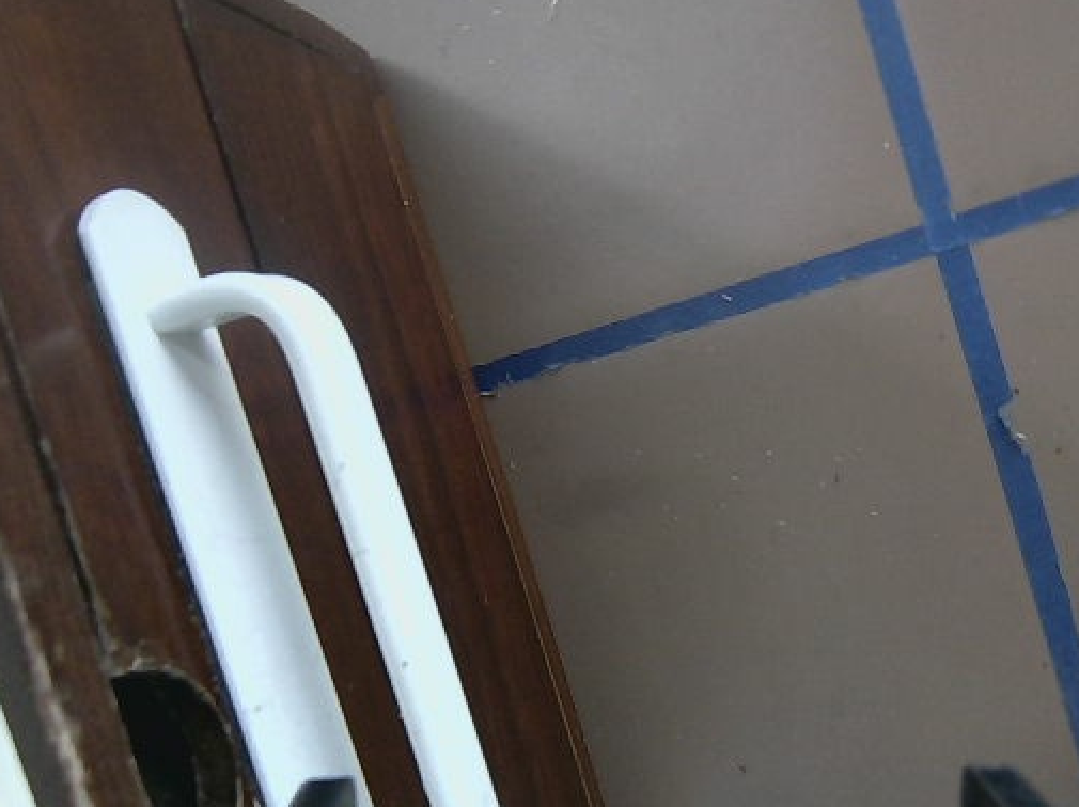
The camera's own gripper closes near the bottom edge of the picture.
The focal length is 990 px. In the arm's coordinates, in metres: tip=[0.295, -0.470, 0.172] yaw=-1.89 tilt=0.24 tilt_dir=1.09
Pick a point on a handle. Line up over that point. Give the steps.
Handle: at (163, 312)
Going straight down, the gripper lands at: (743, 574)
Error right in the image ≈ -0.085 m
Error up in the image ≈ 0.080 m
Image right, in the arm's axes = (cos(yaw), sin(yaw)) = (cos(-1.89), sin(-1.89)) = (-0.314, -0.949)
Image up, in the arm's axes = (-sin(yaw), cos(yaw)) = (0.949, -0.314)
Move = error right × image right + error up × image up = -0.085 × (-0.314, -0.949) + 0.080 × (0.949, -0.314) = (0.103, 0.056) m
New position = tip + move = (0.295, -0.470) + (0.103, 0.056) = (0.398, -0.414) m
Distance to move = √(0.103² + 0.056²) = 0.117 m
Lined up already (within 0.02 m)? 0.117 ≥ 0.02, so no
